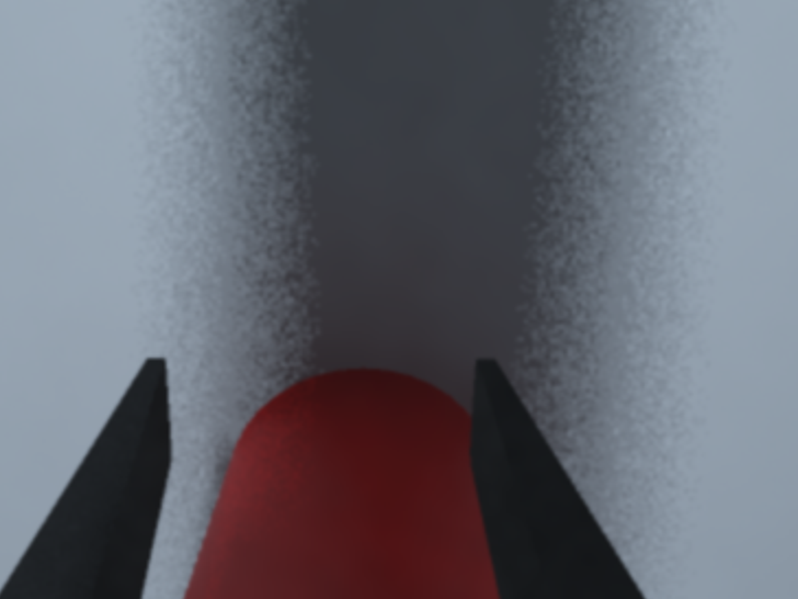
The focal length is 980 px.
Up/down to aim the gripper at the cup at (345, 543) (camera frame)	down
the surface at (338, 398) horizontal offset from tool tip	right by 0.4 centimetres
the cup at (345, 543) forward offset from the jaw tips along the tool axis	0.6 centimetres
sideways move to the cup at (345, 543)	right by 0.4 centimetres
